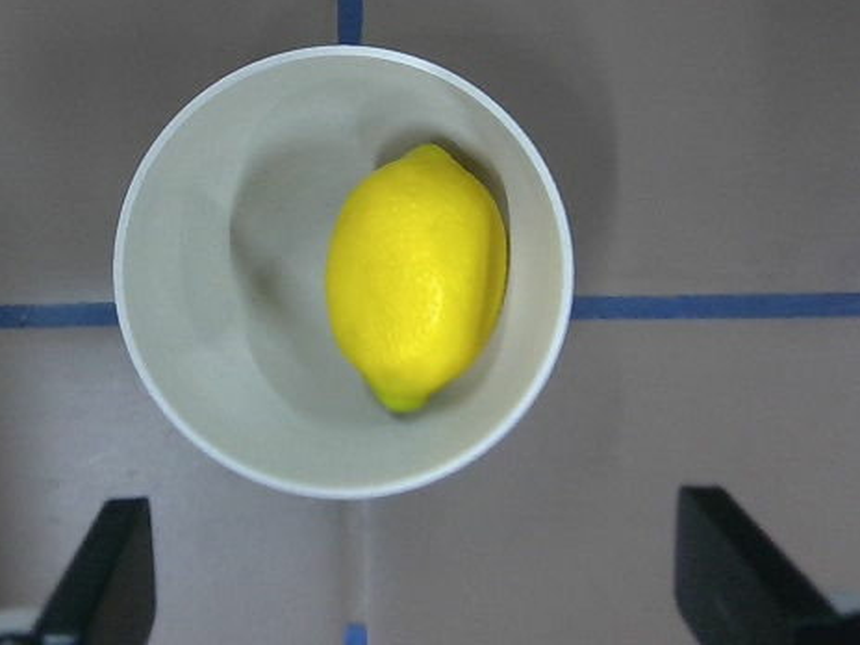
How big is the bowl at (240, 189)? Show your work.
Actual size ≈ 15.2 cm
Opposite edges: (113, 272), (571, 272)
Apparent size = 571 − 113 = 458 px
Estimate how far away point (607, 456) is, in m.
0.360
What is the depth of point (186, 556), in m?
0.375
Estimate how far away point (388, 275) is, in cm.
29.5
